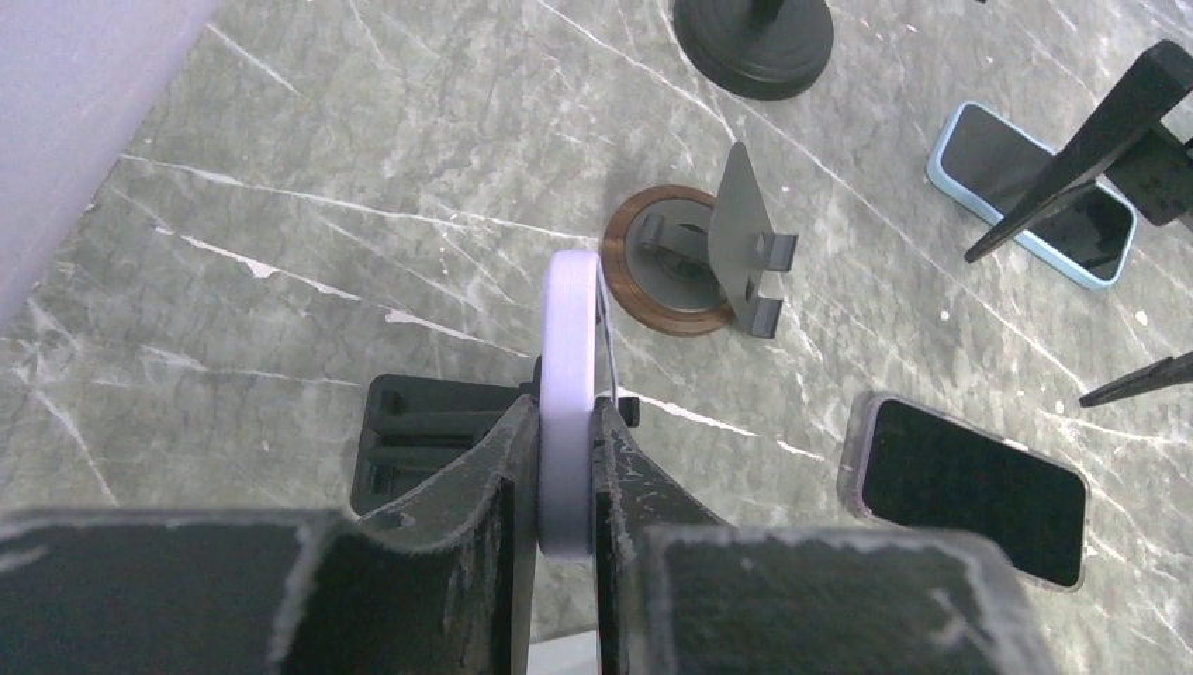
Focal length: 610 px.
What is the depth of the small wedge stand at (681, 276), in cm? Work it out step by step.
True size ≈ 9.9 cm
Endpoints: (624, 306), (773, 230)
Size in pixels = sqrt((773 - 624)^2 + (306 - 230)^2) = 167 px
Distance from the camera = focal length * true size / size in pixels = 610 * 9.9 / 167 = 36.2 cm
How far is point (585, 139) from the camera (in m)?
0.372
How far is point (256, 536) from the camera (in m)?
0.035
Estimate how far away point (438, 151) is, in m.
0.351
